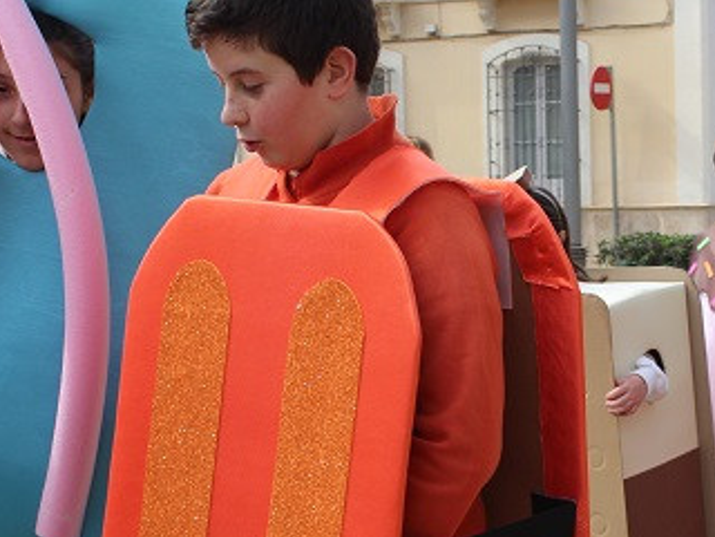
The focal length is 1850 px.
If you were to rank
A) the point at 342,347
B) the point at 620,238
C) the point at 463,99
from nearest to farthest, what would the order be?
1. the point at 342,347
2. the point at 620,238
3. the point at 463,99

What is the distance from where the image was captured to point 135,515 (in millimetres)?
2576

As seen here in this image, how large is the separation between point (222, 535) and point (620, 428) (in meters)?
2.23

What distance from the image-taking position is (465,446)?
2318 millimetres

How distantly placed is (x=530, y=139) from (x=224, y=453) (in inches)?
1028

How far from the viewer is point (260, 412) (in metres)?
2.42

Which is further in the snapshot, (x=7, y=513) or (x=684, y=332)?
(x=684, y=332)

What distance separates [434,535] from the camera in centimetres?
235

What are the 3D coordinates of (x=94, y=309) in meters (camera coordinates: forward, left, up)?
(2.78, 0.38, -0.06)

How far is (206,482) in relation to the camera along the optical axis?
8.15 feet

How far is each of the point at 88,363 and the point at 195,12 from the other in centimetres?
58

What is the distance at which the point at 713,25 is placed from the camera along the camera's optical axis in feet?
86.9

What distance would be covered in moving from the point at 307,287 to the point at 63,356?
1.91 feet

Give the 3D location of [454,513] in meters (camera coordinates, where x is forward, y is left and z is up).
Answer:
(2.34, -0.12, -0.31)

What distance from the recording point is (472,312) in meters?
2.33

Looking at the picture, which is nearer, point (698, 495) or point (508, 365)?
point (508, 365)

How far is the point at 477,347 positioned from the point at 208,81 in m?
0.84

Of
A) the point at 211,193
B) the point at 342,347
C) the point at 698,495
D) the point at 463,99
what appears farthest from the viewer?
the point at 463,99

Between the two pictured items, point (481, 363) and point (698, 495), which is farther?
point (698, 495)

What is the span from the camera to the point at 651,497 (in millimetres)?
4633

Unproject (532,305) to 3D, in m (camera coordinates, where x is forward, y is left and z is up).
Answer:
(2.59, -0.25, -0.05)

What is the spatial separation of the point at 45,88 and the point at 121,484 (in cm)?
61

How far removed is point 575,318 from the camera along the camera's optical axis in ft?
8.38
